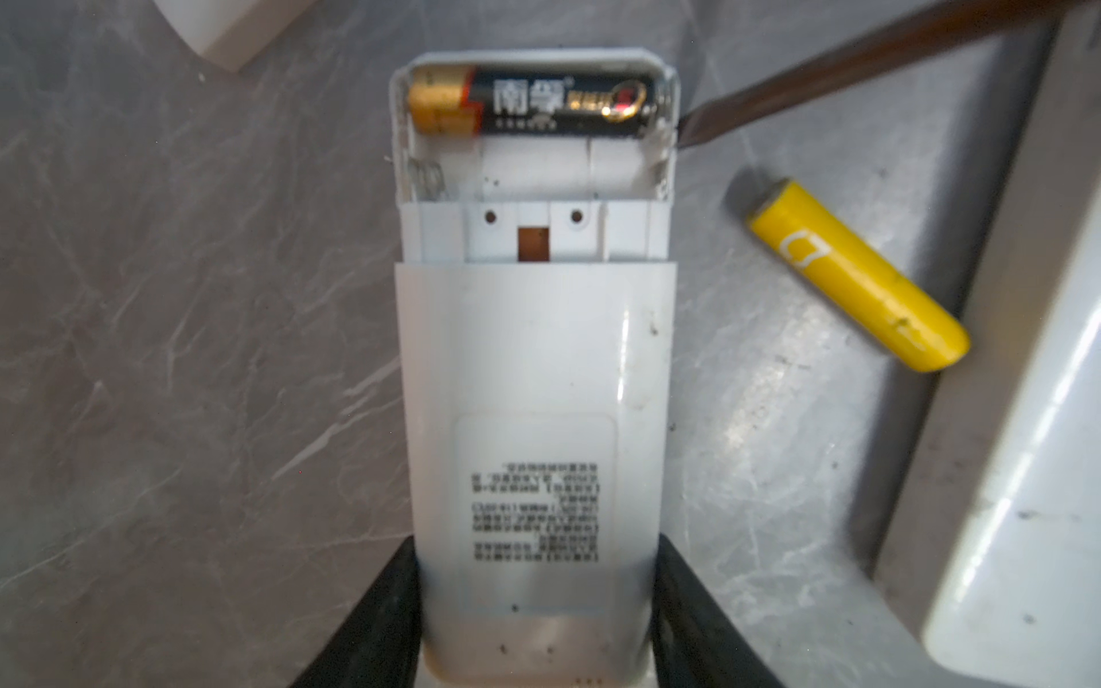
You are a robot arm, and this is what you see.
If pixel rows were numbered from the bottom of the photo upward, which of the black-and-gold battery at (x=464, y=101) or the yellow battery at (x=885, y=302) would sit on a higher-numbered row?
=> the black-and-gold battery
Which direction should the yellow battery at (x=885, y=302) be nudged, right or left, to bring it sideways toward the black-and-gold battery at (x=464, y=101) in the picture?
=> left
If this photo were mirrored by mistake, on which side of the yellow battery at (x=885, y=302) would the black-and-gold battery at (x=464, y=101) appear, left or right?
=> right
